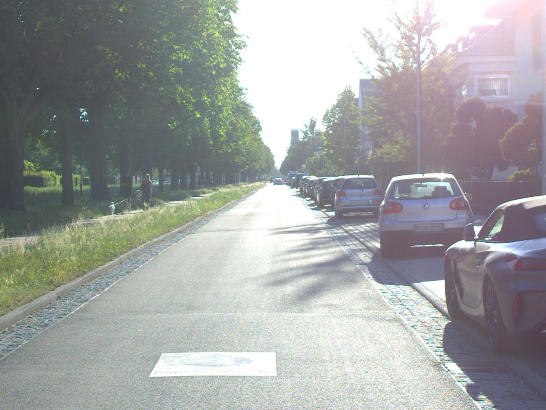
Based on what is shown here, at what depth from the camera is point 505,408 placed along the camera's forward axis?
7.95 m

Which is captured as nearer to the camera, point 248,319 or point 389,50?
point 248,319

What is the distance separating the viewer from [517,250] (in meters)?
9.72

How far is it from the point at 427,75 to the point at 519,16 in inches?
427

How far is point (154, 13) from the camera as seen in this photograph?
36277 mm

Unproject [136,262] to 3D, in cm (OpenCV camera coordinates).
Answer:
(-251, 106, 2151)

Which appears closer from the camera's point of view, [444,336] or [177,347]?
[177,347]

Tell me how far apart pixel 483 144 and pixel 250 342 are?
32211 mm

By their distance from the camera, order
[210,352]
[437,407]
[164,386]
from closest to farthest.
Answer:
[437,407], [164,386], [210,352]

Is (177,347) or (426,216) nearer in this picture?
(177,347)

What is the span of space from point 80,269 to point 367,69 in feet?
137

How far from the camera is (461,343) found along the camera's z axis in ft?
36.3

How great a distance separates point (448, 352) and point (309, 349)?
1.25 metres

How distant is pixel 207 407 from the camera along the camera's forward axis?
7926 mm

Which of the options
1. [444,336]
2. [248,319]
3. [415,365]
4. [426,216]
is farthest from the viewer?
[426,216]

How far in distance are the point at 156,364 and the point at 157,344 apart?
1190 millimetres

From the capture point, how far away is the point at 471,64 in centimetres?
5818

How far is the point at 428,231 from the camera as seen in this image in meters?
21.0

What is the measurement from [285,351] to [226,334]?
1.10m

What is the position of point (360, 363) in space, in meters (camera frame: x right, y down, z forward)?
(0.73, 1.32, 9.80)

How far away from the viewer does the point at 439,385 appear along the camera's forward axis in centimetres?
886

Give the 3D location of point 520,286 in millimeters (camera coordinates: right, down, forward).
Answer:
(2011, 657, 9498)

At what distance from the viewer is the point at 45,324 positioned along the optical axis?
41.9 ft
